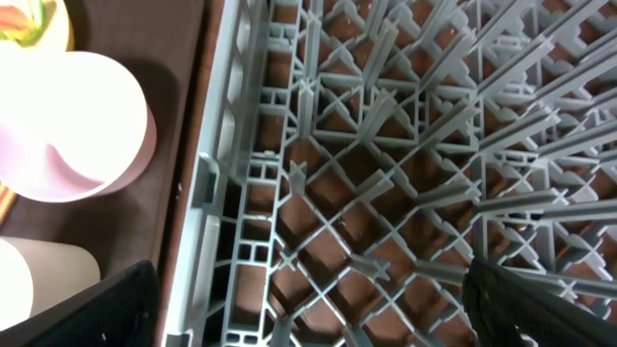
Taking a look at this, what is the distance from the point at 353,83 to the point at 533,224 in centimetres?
19.3

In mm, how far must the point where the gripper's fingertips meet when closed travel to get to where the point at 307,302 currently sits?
167

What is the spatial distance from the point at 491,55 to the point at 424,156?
0.120 metres

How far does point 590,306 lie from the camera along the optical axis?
0.251 m

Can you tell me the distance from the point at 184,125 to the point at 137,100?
4.5 cm

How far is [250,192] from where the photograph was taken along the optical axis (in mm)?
270

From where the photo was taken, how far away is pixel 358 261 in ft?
0.759

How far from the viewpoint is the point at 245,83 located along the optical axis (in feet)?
0.773

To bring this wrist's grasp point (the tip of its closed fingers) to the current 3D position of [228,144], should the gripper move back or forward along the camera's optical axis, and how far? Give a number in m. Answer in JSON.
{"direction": "forward", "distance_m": 0.119}

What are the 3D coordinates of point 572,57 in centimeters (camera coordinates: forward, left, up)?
(29.8, -25.7, 11.0)

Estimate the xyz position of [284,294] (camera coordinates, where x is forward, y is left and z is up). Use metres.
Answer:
(0.257, 0.017, -0.101)

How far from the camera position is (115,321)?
7.6 cm

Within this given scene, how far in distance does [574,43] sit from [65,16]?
47.4 centimetres

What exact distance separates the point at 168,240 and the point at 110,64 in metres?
0.149

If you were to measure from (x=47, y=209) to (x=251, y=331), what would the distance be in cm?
20.2

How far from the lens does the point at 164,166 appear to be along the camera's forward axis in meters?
0.276

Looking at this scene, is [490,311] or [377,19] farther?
[377,19]

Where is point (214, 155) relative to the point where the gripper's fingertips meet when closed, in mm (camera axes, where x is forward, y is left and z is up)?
(89, 53, 44)

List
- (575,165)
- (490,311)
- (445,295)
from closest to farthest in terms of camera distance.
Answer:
(490,311), (445,295), (575,165)

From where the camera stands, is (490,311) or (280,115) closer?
(490,311)

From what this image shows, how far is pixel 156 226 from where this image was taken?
0.867 feet

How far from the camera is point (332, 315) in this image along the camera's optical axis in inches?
10.02

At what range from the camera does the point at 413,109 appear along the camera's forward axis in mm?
279

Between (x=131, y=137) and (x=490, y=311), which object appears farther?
(x=131, y=137)

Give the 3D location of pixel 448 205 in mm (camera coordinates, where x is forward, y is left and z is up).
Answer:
(271, -124, -29)

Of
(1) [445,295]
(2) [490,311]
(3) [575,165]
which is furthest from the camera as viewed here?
(3) [575,165]

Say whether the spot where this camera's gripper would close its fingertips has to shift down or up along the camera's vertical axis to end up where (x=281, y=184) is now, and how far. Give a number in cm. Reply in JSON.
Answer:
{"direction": "up", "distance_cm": 2.4}
